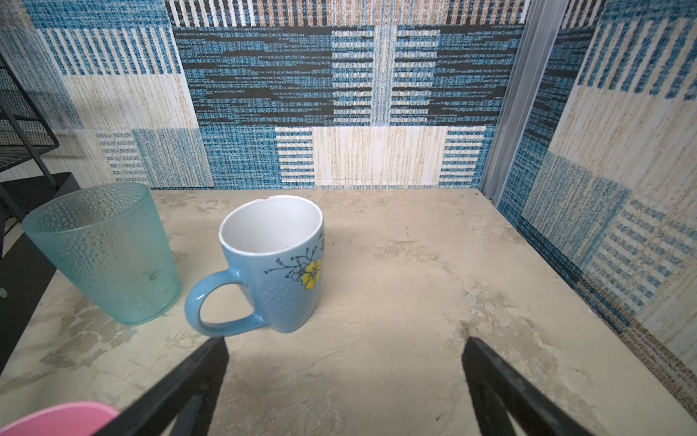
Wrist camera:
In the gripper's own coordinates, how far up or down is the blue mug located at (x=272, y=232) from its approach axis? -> down: 3.7 cm
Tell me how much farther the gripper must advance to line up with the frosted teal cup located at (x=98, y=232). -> 9.8 cm
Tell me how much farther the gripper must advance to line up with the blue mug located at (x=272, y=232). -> 15.2 cm
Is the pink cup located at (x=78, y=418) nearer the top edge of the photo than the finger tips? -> no
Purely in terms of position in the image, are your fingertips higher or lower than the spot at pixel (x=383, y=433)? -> higher
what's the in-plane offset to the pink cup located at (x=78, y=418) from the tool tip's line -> left: 12.7 cm, down: 4.5 cm
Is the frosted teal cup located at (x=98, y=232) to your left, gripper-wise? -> yes
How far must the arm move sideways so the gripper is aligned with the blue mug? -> left: 7.5 cm
